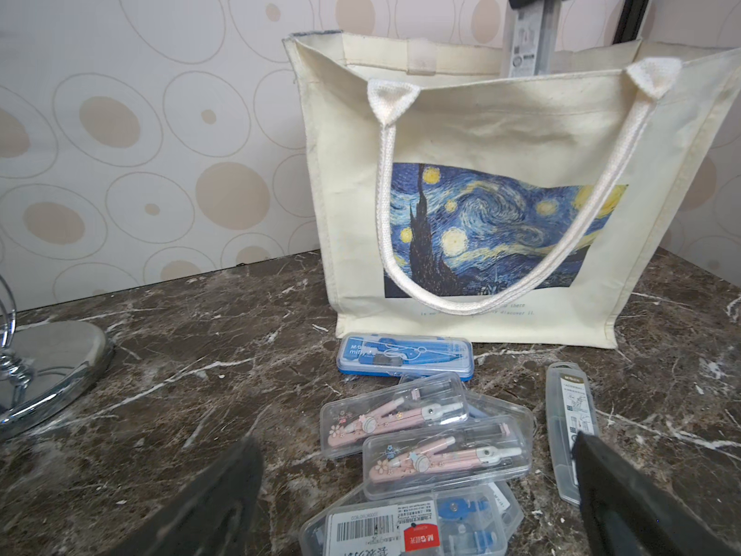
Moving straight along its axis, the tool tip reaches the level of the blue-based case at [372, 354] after 8.7 inches.
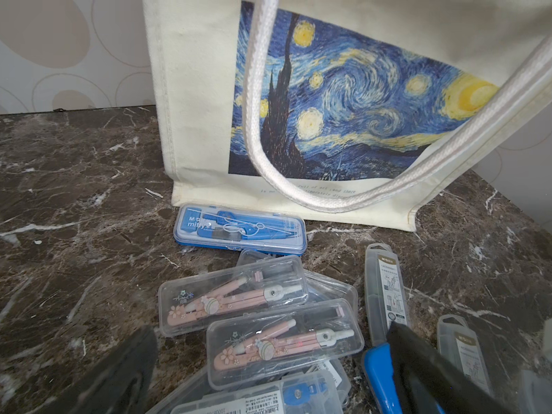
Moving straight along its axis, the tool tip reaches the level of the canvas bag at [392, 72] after 6.4 inches.
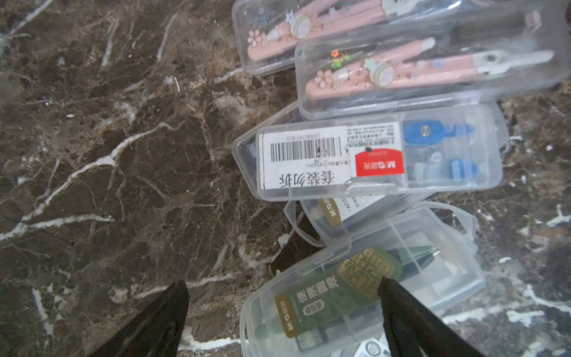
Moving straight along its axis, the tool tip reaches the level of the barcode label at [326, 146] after 1.6 inches.
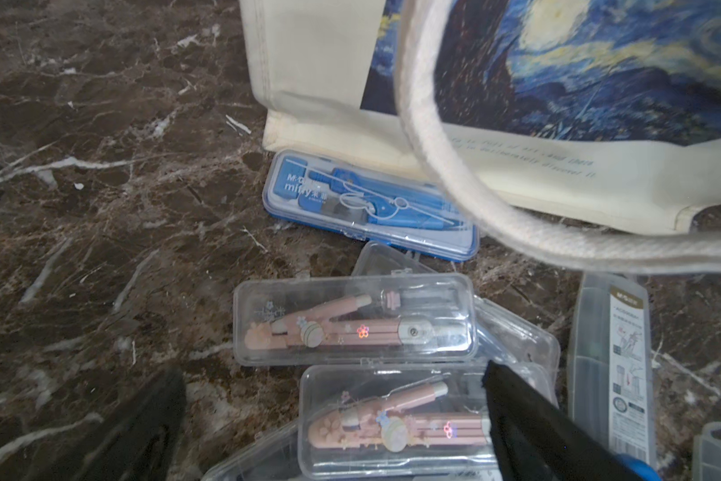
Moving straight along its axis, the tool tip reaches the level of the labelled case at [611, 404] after 1.9 inches.
